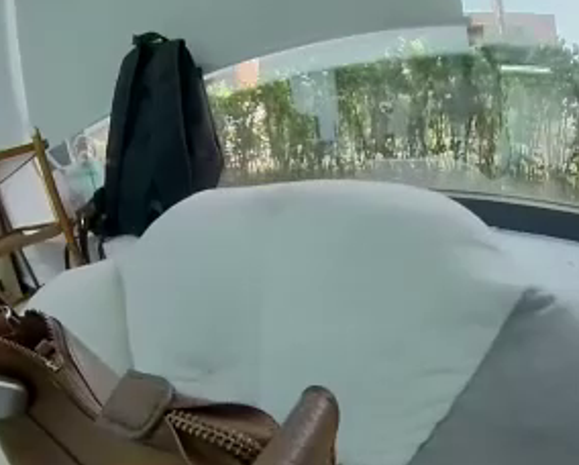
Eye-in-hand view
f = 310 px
Euclidean the spot at (543, 386)–the spot at (447, 86) (metres) ... 0.646
which nearer the spot at (376, 239) vs the spot at (447, 86) ... spot at (376, 239)
the spot at (233, 323) camera range (metres) ... 0.310
